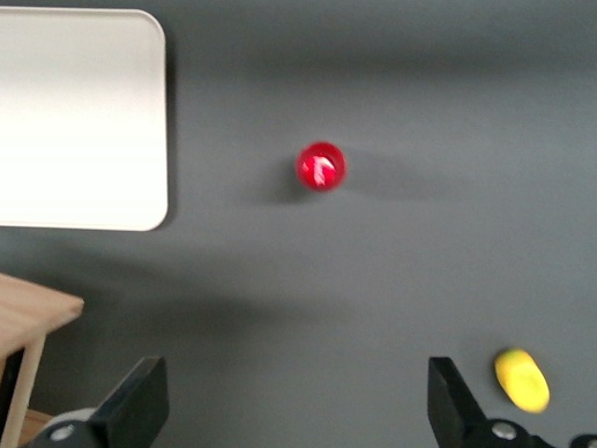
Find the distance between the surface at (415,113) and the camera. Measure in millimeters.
546 millimeters.
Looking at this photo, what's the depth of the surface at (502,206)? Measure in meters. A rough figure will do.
The depth is 0.56 meters.
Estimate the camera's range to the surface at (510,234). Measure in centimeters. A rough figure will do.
The camera is 56 centimeters from the surface at (510,234).
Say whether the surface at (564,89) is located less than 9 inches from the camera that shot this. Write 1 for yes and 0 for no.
0
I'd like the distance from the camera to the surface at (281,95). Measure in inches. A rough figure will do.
Maybe 22 inches.
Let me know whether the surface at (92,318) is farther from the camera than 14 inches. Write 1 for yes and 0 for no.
1
